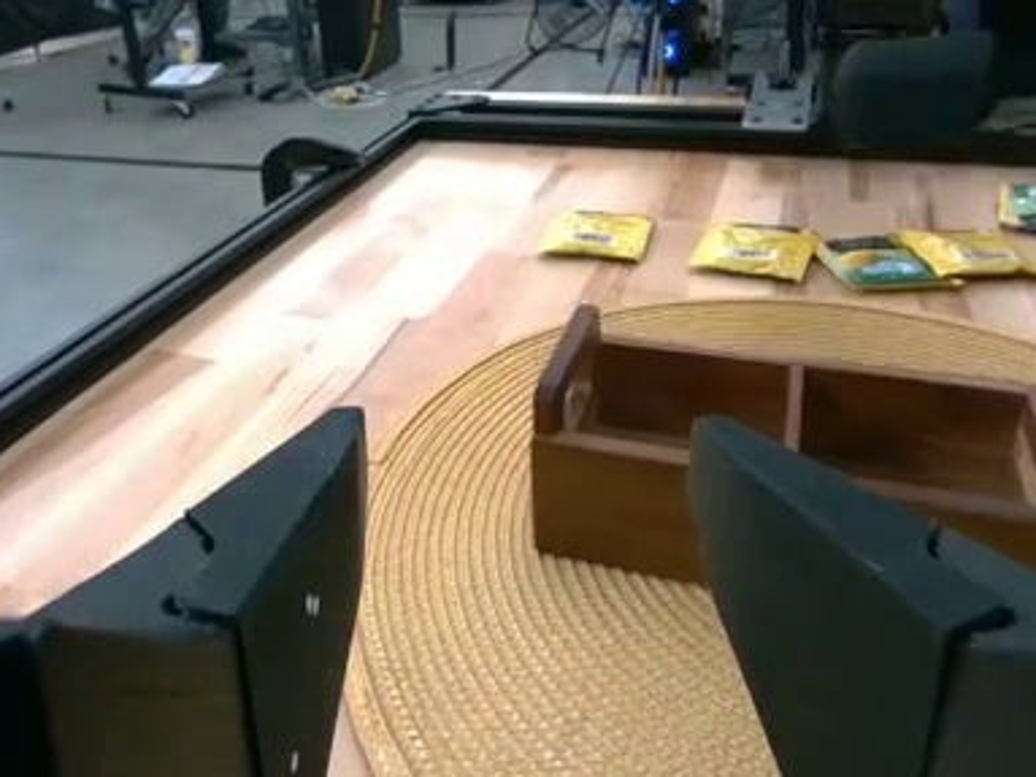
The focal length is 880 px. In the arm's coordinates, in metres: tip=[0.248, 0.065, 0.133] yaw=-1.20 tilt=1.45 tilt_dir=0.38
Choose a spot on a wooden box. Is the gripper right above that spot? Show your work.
Wooden box: at (942, 439)
Spot straight below the gripper: below the picture
Gap right in the picture ≈ 0.158 m
Gap up in the picture ≈ 0.174 m
Picture right, in the arm's axes = (cos(yaw), sin(yaw)) = (cos(-1.20), sin(-1.20)) = (0.362, -0.932)
Picture up, in the arm's axes = (-sin(yaw), cos(yaw)) = (0.932, 0.362)
Move = gap right · picture right + gap up · picture up = 0.158 · (0.362, -0.932) + 0.174 · (0.932, 0.362) = (0.219, -0.084) m
Goal = tip + move = (0.248, 0.065) + (0.219, -0.084) = (0.467, -0.019) m
Length of the move = √(0.219² + (-0.084)²) = 0.235 m
Lined up (within 0.02 m)? 0.235 ≥ 0.02, so no
